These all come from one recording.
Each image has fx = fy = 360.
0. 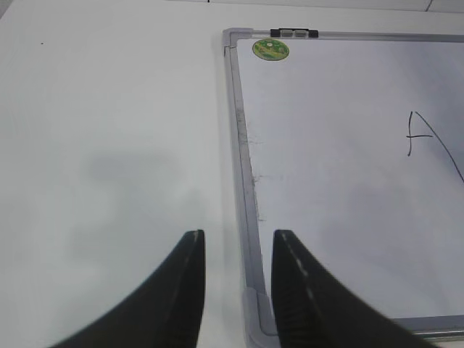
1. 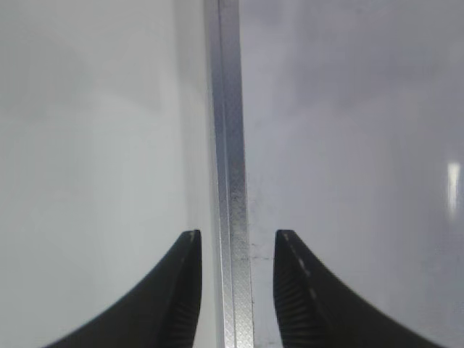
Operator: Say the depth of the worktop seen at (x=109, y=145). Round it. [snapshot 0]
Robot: 0.41 m
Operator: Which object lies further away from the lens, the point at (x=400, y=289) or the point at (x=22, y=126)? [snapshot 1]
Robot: the point at (x=400, y=289)
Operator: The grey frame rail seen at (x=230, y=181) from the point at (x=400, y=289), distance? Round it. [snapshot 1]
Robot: 0.12 m
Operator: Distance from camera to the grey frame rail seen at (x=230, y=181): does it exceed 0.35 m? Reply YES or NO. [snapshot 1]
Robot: NO
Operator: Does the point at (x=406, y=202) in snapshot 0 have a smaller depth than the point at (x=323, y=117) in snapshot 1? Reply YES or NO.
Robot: NO
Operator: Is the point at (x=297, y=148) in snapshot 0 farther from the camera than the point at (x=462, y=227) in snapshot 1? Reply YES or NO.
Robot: YES
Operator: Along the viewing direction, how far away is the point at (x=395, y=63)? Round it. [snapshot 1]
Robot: 0.21 m
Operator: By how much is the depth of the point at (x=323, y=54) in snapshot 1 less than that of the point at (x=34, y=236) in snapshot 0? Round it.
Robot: 0.13 m
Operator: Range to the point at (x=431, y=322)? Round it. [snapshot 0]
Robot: 0.30 m
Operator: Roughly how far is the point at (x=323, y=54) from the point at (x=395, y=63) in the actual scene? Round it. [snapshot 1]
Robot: 0.05 m
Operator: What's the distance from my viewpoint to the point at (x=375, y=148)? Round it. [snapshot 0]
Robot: 0.43 m
